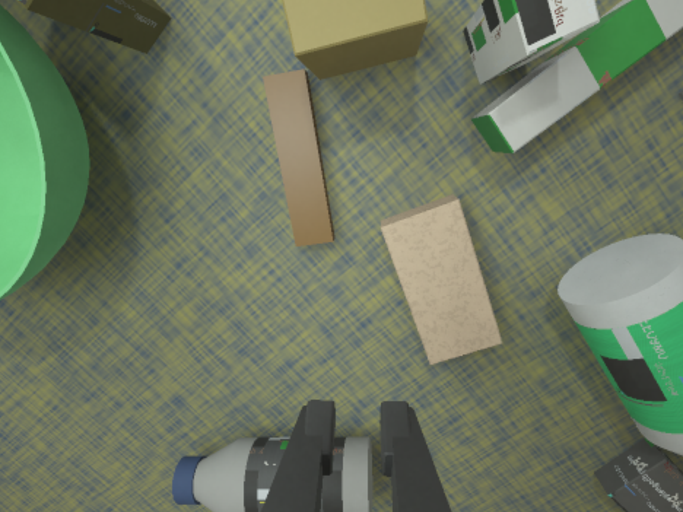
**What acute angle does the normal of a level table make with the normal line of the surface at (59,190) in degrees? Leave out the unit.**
84

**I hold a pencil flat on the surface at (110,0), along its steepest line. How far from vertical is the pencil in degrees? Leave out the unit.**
0

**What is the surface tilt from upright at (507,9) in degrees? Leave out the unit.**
1

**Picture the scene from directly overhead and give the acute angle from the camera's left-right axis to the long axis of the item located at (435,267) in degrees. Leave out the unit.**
69

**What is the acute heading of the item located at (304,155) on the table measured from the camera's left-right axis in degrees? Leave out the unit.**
81

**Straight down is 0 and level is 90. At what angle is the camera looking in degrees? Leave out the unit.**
15

